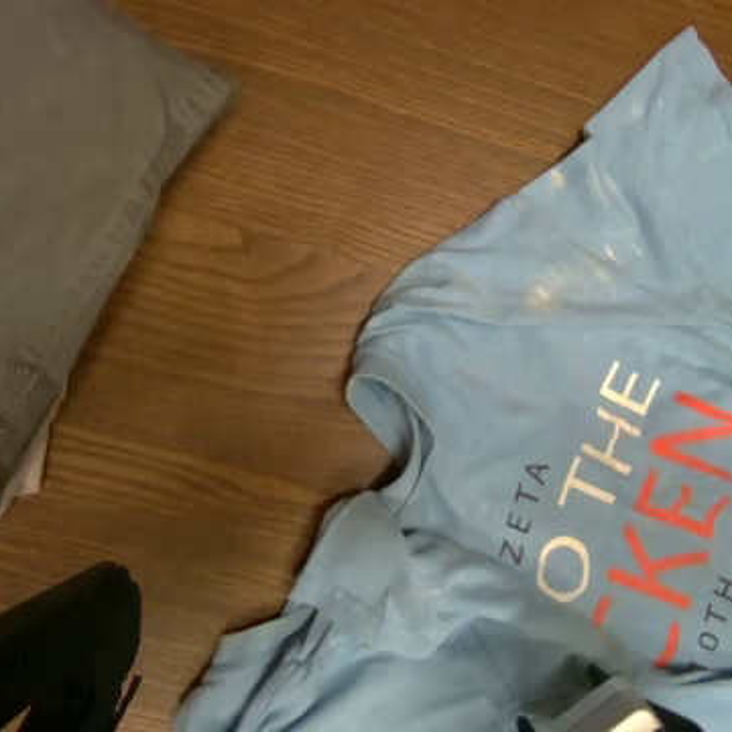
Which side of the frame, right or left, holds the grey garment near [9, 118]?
left

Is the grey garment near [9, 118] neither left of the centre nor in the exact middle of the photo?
no

